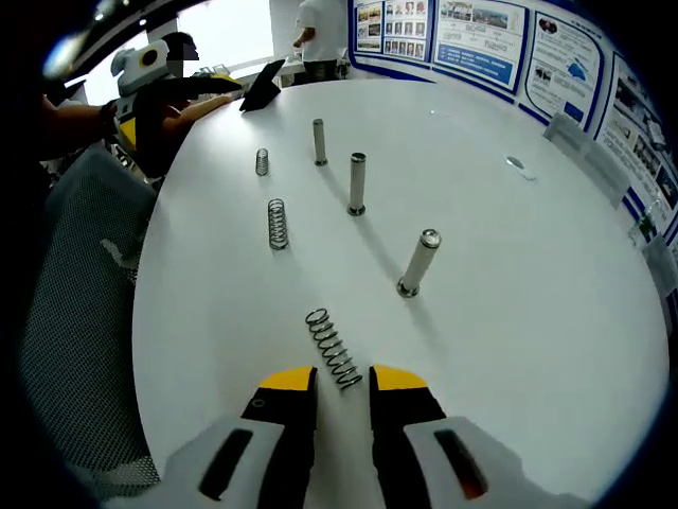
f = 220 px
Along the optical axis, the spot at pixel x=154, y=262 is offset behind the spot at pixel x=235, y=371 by 2.0 in.
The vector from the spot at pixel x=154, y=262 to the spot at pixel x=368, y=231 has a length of 8.8 in.
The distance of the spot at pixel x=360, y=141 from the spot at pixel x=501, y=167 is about 9.3 in.
